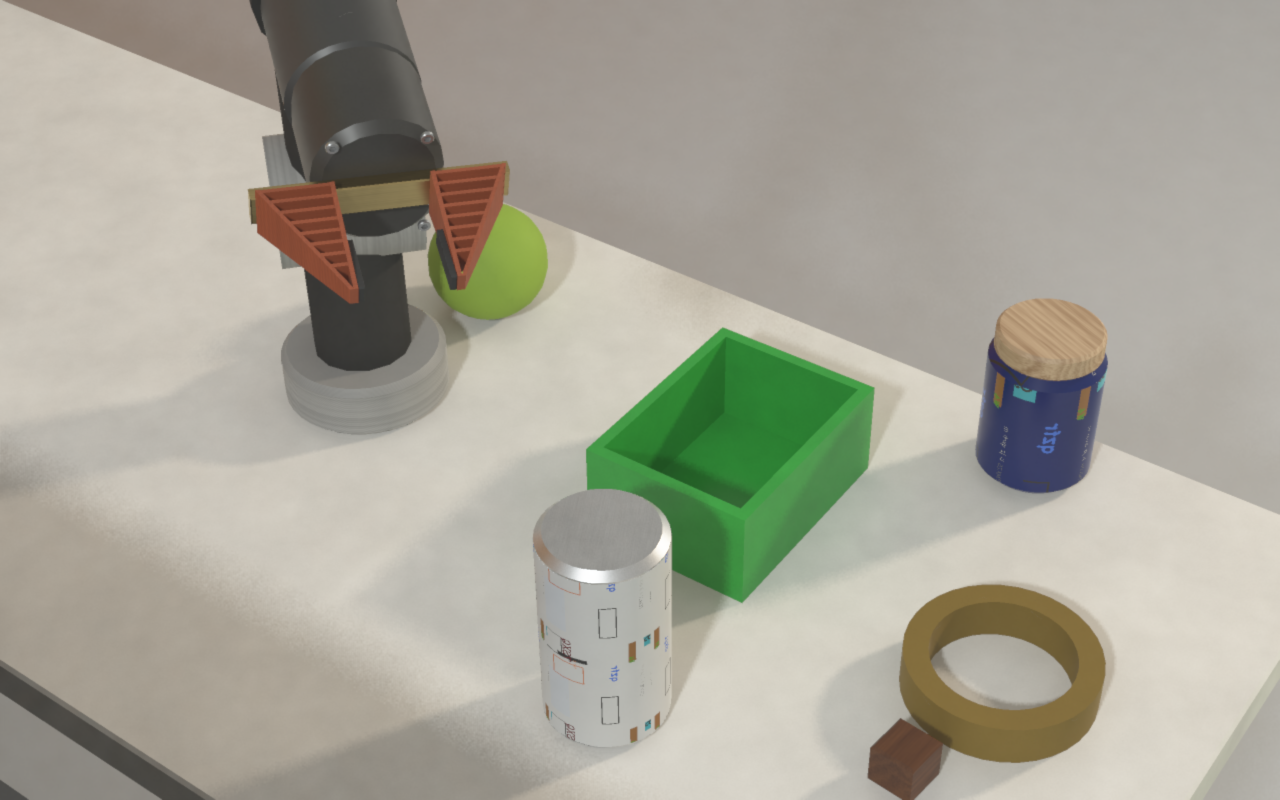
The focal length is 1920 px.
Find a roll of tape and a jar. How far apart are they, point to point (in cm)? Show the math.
Roll of tape: pixel (994, 724), depth ≈ 94.1 cm
Jar: pixel (1042, 395), depth ≈ 106.0 cm
Offset across the image ≈ 16.9 cm
Depth offset = 106.0 − 94.1 = 11.9 cm
Distance = √(offset across the image² + depth offset²) = √(16.9² + 11.9²) = 20.7 cm
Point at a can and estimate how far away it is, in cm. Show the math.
Position in the image: (604, 616)
Edge pixels: (602, 489), (602, 747)
Size in the image = 747 − 489 = 258 px
Actual size ≈ 13.2 cm
Depth = focal length × actual size / size in the image = 1920 × 13.2 / 258 = 98.2 cm
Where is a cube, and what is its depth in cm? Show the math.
Position in the image: (904, 760)
Edge pixels: (875, 742), (933, 778)
Size in the image = √((933 − 875)² + (778 − 742)²) = 68 px
Actual size ≈ 3.4 cm
Depth = focal length × actual size / size in the image = 1920 × 3.4 / 68 = 96.0 cm
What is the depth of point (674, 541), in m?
1.05
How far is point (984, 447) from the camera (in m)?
1.11
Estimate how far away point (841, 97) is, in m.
3.23
